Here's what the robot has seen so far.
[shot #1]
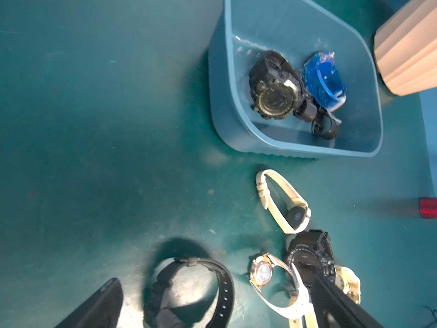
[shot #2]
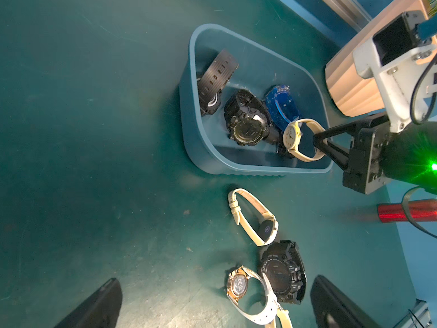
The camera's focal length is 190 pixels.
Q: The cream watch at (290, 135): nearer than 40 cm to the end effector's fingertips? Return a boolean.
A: True
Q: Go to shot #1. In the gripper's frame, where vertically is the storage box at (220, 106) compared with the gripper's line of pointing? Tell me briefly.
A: Shift 5.5 cm up to line up.
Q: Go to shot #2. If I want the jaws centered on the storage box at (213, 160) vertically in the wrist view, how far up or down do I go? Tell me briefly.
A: 0.6 cm up relative to the gripper axis.
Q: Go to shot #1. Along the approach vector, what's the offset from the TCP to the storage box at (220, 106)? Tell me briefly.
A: About 11.9 cm along the axis.
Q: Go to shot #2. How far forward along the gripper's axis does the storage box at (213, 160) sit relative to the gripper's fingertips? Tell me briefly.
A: 11.0 cm or so.
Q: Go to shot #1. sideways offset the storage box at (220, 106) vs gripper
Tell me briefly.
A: 0.3 cm to the right, more or less.
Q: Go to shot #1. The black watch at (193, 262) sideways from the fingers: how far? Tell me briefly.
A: Probably 2.1 cm to the left.
